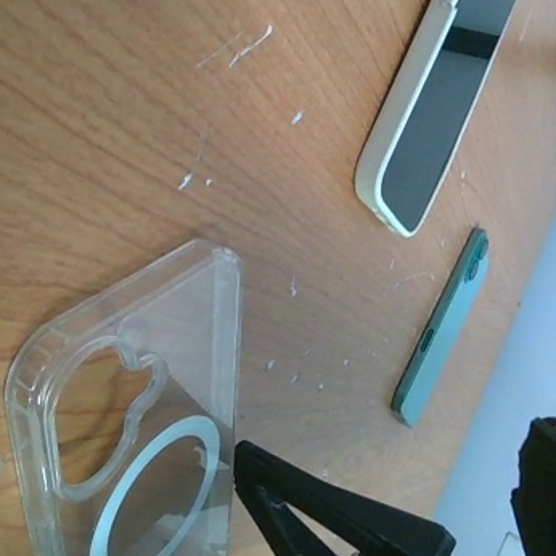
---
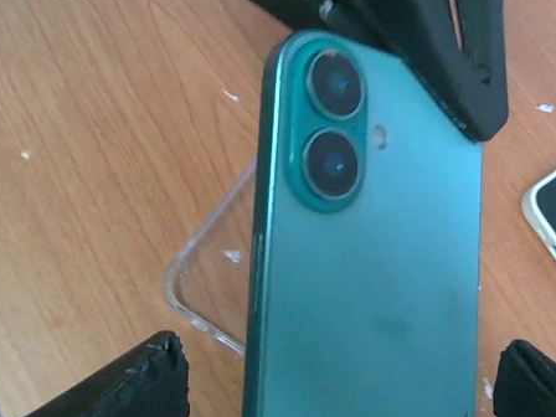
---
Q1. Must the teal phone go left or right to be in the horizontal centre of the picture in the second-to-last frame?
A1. left

